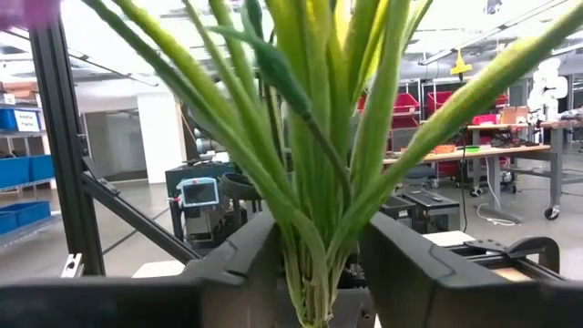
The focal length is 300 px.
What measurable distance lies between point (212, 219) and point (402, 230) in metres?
2.646

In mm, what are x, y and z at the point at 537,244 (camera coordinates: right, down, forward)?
(432, 139, 514)

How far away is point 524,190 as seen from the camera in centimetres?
378.3

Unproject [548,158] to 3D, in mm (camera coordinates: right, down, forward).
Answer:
(2512, -67, 2861)

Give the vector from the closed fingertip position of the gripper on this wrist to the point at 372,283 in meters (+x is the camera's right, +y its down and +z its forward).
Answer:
(0.014, 0.018, -0.019)

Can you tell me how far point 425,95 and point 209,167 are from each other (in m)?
3.600

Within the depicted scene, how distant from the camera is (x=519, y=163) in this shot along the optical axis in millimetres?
3651

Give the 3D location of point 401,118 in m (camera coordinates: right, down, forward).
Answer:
(1.599, -0.691, 4.334)

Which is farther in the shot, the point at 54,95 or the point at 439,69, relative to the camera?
the point at 439,69

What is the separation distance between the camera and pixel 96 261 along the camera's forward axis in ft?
1.569

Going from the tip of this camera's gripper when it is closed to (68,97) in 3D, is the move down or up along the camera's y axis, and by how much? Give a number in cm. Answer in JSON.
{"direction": "up", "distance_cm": 12.5}

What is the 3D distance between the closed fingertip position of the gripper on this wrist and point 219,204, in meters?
2.431

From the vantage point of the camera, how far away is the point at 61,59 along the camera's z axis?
1.466ft

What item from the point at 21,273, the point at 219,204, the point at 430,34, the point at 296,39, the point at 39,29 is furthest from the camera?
the point at 430,34

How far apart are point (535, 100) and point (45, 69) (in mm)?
3737

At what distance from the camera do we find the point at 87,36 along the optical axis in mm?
3987

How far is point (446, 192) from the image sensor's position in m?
4.060

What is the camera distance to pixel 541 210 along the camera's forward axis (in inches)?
122.60

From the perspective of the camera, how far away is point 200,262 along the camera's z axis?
6.3 centimetres

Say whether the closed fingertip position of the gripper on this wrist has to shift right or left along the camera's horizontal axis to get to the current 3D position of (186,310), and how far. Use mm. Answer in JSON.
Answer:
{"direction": "left", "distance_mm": 23}

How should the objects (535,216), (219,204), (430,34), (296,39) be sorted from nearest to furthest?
(296,39), (219,204), (535,216), (430,34)

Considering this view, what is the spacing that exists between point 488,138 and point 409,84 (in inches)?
56.60

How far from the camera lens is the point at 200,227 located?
2.551 metres

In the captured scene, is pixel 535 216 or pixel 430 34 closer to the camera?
pixel 535 216

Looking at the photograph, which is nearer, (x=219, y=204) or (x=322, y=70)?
(x=322, y=70)

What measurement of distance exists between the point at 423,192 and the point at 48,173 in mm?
3982

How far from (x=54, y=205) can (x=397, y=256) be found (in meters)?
5.258
